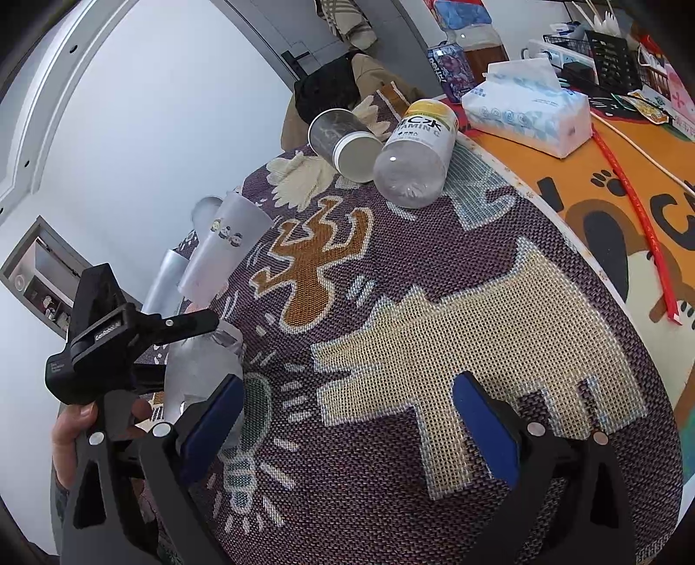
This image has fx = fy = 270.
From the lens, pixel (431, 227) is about 20.3 centimetres away.
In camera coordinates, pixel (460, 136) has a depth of 25.8 centimetres.
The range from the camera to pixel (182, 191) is 163.1 centimetres.
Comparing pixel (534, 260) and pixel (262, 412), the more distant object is pixel (262, 412).
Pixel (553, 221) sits 13.6 centimetres from the camera.
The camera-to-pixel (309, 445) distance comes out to 15.4 centimetres.
